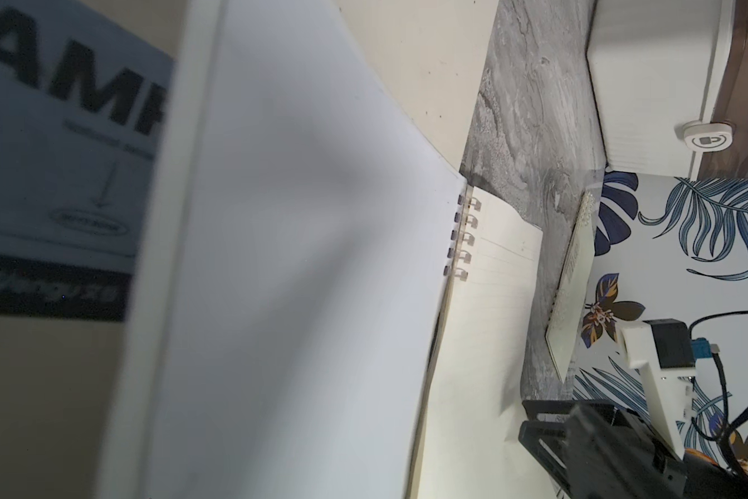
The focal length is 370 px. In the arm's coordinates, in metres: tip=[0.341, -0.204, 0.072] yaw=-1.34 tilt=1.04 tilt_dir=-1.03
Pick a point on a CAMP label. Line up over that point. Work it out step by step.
CAMP label: pixel (18, 104)
Spot straight below the gripper: (285, 362)
Error right in the picture ≈ -0.050 m
Error up in the picture ≈ 0.074 m
Picture right, in the arm's axes = (cos(yaw), sin(yaw)) = (cos(-1.34), sin(-1.34)) = (0.229, -0.973)
Picture up, in the arm's axes = (-sin(yaw), cos(yaw)) = (0.973, 0.229)
Move = error right × picture right + error up × picture up = -0.050 × (0.229, -0.973) + 0.074 × (0.973, 0.229) = (0.061, 0.066) m
Target = tip + move = (0.341, -0.204) + (0.061, 0.066) = (0.402, -0.138) m
Distance to move = √(0.061² + 0.066²) = 0.090 m
Lined up to begin with (within 0.02 m)? 0.090 ≥ 0.02, so no
